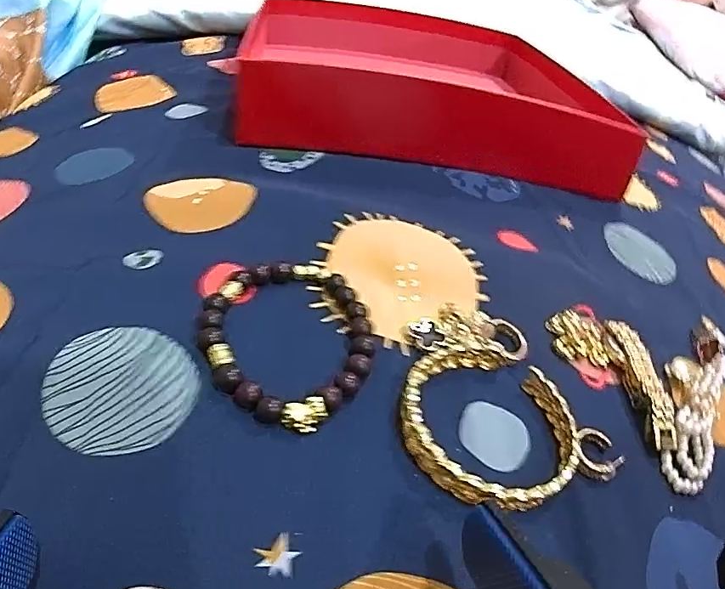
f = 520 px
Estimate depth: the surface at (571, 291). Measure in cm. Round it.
22 centimeters.

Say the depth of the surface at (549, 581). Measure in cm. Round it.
8 centimeters.

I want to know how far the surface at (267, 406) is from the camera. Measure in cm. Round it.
14 centimeters.

